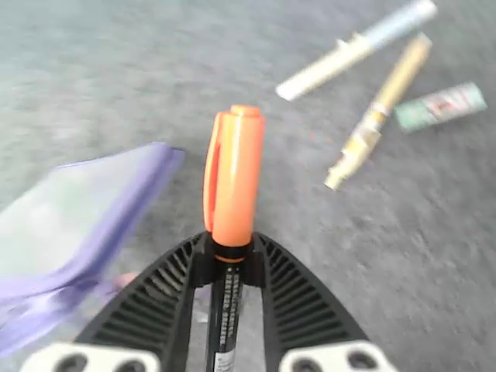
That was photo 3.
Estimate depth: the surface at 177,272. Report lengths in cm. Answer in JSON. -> {"result_cm": 10.7}
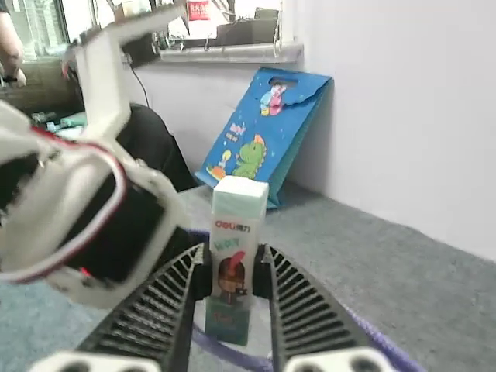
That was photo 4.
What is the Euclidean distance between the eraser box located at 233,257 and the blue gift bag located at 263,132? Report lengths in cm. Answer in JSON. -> {"result_cm": 50.4}
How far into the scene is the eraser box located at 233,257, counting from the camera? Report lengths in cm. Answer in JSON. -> {"result_cm": 12.3}
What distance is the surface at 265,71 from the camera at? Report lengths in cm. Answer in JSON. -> {"result_cm": 67.3}
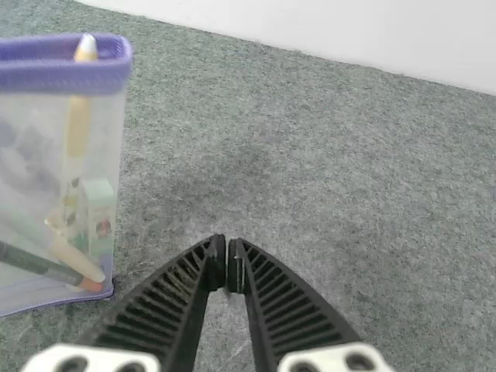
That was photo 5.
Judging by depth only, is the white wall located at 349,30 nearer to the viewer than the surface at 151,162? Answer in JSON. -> {"result": false}
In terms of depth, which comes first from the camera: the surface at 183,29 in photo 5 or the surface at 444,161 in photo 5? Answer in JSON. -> {"result": "surface at 444,161 in photo 5"}
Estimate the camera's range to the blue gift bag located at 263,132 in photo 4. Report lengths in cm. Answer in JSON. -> {"result_cm": 61.2}
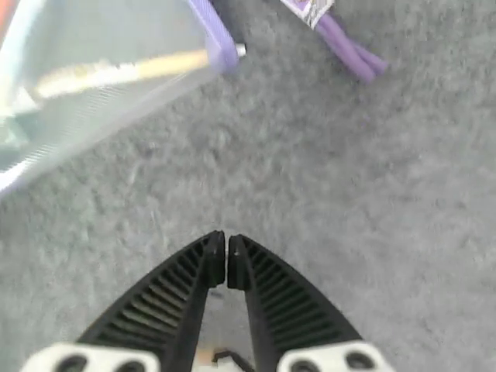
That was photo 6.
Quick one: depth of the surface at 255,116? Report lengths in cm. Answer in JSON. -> {"result_cm": 24.0}
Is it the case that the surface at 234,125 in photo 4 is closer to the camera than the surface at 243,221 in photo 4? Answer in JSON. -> {"result": false}
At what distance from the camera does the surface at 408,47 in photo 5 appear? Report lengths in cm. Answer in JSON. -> {"result_cm": 43.2}
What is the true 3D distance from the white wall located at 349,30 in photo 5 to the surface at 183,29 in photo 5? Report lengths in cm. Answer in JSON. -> {"result_cm": 21.4}
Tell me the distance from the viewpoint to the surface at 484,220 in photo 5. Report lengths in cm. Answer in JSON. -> {"result_cm": 36.5}
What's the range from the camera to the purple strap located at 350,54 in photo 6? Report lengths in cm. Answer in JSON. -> {"result_cm": 24.1}
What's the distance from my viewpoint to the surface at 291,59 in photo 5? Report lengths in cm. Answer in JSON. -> {"result_cm": 45.7}
